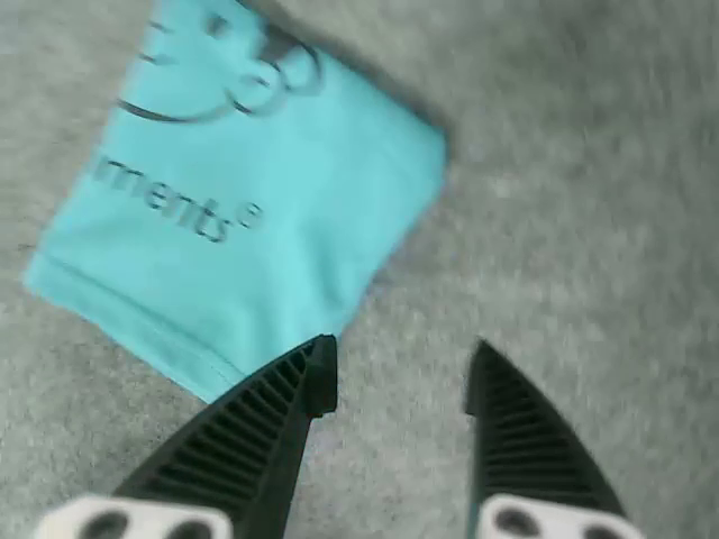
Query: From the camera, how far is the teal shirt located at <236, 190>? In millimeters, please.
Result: 239 mm
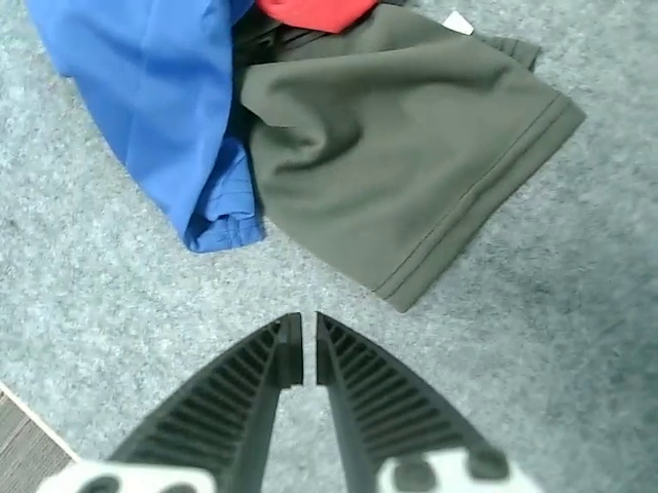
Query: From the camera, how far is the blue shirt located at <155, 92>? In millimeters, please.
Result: 223 mm
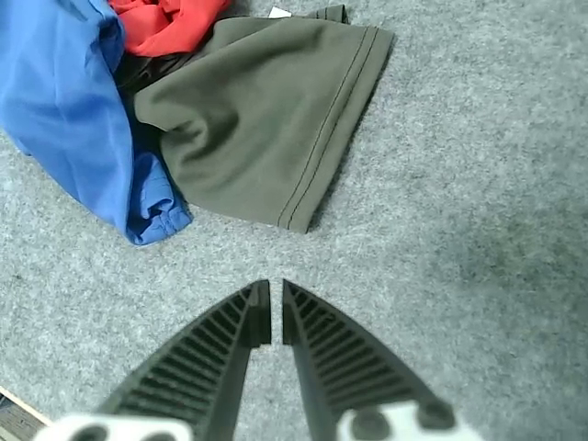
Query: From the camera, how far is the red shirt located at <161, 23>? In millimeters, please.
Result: 282 mm
